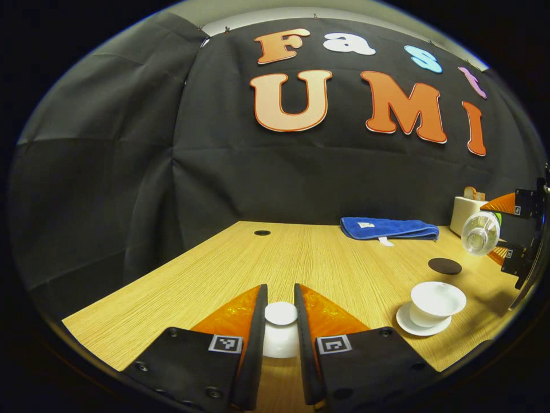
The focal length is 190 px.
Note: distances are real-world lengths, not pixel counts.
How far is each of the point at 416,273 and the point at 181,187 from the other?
804mm

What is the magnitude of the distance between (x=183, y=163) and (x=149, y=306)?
1.948ft

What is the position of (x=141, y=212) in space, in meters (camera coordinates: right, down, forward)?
(-0.434, 0.020, 0.481)

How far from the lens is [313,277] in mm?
327

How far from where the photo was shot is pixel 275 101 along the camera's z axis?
593mm

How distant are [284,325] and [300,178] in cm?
61.7

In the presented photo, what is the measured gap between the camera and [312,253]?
0.451 meters

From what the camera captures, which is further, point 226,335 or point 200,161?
point 200,161

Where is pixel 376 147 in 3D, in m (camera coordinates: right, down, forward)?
(0.367, -0.248, 0.565)

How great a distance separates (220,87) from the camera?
593 millimetres

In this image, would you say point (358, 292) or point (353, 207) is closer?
point (358, 292)

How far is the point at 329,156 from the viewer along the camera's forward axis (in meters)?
0.622

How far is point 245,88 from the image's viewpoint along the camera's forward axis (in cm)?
58.8

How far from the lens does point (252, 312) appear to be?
9.9 centimetres

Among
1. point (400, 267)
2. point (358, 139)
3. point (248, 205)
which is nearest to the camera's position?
point (400, 267)

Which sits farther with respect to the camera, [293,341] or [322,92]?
[322,92]

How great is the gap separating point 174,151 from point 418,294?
2.673ft

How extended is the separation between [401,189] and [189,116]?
893 millimetres

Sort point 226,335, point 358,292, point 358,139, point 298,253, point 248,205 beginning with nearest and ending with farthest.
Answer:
point 226,335 < point 358,292 < point 298,253 < point 358,139 < point 248,205

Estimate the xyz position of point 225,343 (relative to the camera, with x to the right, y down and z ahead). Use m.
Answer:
(-0.024, 0.072, 0.060)

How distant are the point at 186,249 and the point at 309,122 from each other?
0.763 metres

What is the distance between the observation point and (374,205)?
24.96 inches

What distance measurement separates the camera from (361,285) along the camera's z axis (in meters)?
0.283
